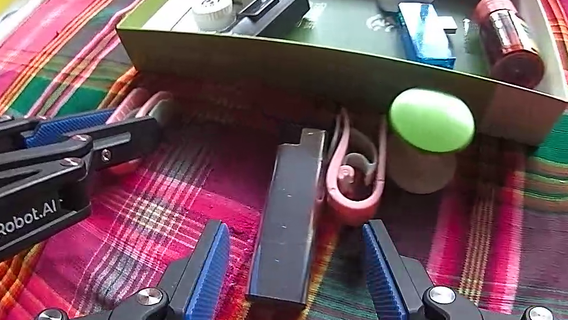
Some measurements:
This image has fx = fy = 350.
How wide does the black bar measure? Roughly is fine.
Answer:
19 millimetres
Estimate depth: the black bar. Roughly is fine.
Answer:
127 millimetres
